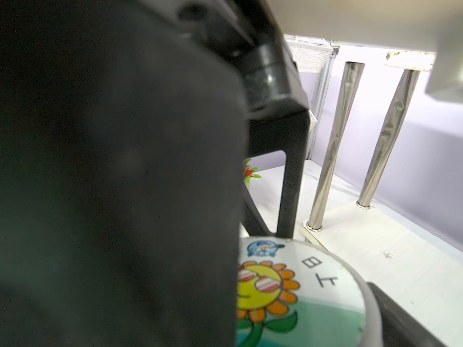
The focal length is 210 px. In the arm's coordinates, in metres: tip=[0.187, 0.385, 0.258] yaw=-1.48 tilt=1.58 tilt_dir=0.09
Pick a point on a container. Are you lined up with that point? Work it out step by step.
Container: pixel (297, 300)
Going straight down, the gripper lands at: (261, 295)
Error right in the image: about 0.010 m
Error up in the image: about -0.017 m
Image right, in the arm's axes = (cos(yaw), sin(yaw)) = (cos(-1.48), sin(-1.48)) = (0.091, -0.996)
Image up, in the arm's axes = (-sin(yaw), cos(yaw)) = (0.996, 0.091)
Move = error right * image right + error up * image up = 0.010 * (0.091, -0.996) + (-0.017) * (0.996, 0.091) = (-0.016, -0.012) m
Target = tip + move = (0.187, 0.385) + (-0.016, -0.012) = (0.171, 0.373) m
Length of the move = sqrt((-0.016)^2 + (-0.012)^2) = 0.02000 m
Lined up (within 0.02 m)? 0.02000 >= 0.02, so no
